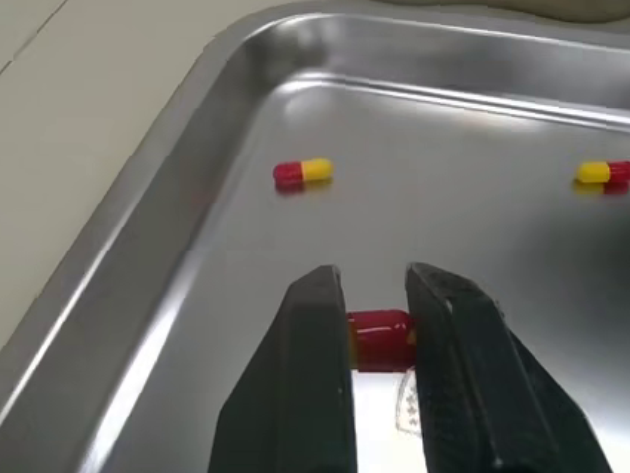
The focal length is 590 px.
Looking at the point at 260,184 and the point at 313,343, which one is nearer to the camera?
the point at 313,343

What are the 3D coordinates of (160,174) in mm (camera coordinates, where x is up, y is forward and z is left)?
(20, 186, 49)

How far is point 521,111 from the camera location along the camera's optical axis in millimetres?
229

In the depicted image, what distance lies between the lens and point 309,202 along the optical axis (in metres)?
0.21

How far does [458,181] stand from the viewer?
20.9cm

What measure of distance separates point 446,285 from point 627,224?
136 millimetres

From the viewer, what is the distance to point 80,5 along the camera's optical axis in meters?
0.30

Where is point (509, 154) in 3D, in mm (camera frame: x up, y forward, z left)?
(30, 216, -72)

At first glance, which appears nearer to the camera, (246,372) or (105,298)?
(246,372)

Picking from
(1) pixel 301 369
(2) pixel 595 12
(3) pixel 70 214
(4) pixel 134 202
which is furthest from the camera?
(2) pixel 595 12

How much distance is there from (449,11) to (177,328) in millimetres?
195

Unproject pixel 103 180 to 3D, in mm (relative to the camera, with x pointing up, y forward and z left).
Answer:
(21, 218, 79)

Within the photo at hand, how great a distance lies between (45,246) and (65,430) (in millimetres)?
73

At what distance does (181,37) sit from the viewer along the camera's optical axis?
273 mm

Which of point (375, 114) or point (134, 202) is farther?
point (375, 114)

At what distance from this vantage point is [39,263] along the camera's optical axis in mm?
195

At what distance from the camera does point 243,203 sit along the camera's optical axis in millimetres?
207

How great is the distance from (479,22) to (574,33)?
1.41 inches

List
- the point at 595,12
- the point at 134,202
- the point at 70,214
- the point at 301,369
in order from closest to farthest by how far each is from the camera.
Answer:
the point at 301,369, the point at 134,202, the point at 70,214, the point at 595,12

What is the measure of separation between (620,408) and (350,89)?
15.4 centimetres

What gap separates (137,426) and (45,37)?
20.6 centimetres

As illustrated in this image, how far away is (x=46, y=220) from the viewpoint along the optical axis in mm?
207

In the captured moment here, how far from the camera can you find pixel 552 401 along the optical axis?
0.221 feet
